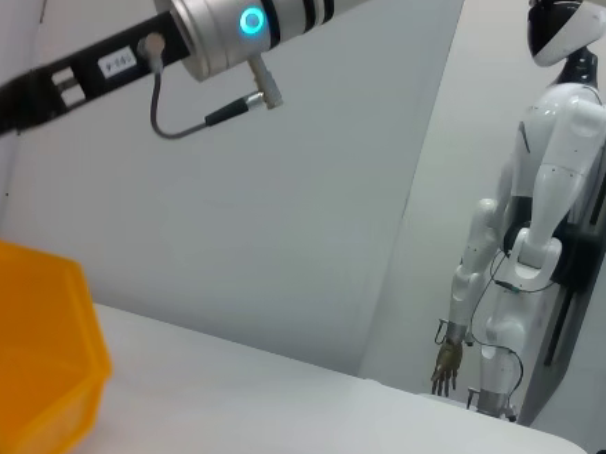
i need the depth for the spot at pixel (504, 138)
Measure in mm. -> 2482 millimetres.
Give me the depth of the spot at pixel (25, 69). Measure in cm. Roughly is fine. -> 86 centimetres.
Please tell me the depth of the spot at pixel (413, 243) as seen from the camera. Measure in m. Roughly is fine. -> 2.59 metres.
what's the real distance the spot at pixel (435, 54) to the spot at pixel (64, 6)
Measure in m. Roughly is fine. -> 0.37 metres.
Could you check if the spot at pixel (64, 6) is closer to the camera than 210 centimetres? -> Yes.
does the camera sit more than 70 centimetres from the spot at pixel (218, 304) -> Yes.
